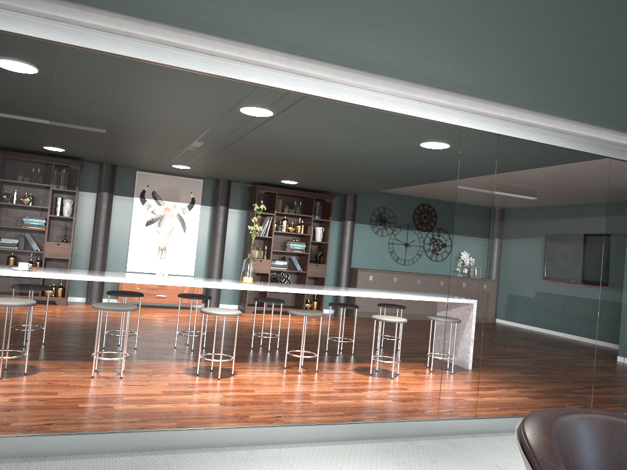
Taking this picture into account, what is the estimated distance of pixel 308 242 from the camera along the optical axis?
875 centimetres

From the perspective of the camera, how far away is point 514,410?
11.5 feet

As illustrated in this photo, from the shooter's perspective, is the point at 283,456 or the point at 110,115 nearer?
the point at 283,456

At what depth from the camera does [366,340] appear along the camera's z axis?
6714 millimetres

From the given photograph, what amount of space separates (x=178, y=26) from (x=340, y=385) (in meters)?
2.91

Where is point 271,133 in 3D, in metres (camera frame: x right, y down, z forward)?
(-0.37, -0.89, 4.77)

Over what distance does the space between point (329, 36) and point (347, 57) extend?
26cm

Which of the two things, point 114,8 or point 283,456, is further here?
point 283,456

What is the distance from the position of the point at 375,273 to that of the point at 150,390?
19.8 ft

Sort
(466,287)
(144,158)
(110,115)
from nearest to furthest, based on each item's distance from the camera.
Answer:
(466,287) < (110,115) < (144,158)

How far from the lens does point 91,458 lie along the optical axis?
8.15ft

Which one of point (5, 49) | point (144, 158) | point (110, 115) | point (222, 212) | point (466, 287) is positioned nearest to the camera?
point (5, 49)

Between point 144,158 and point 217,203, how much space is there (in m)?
1.70

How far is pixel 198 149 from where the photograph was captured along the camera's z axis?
19.4ft

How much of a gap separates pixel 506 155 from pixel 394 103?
87 cm

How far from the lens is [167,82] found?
11.5ft

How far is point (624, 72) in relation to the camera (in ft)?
8.61

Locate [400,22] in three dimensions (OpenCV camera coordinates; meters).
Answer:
(0.37, -0.90, 2.30)

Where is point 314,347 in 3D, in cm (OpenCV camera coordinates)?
(1, 122, 587)

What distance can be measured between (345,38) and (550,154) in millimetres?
1820

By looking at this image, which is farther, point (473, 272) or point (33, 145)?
point (473, 272)

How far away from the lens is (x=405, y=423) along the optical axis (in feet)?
10.4

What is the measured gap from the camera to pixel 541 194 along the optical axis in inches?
141
